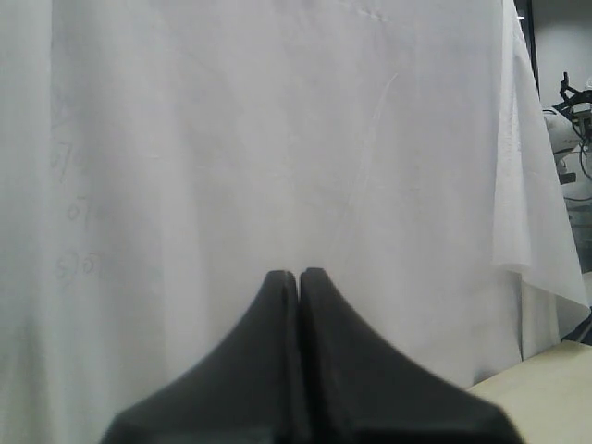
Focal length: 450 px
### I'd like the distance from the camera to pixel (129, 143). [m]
0.643 m.

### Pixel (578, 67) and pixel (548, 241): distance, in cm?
344.4 cm.

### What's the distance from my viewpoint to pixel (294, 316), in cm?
10.0 cm.

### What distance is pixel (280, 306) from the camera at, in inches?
3.7 in.

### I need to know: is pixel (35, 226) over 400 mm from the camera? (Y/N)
Y.

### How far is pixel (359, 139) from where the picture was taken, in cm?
87.3 cm.

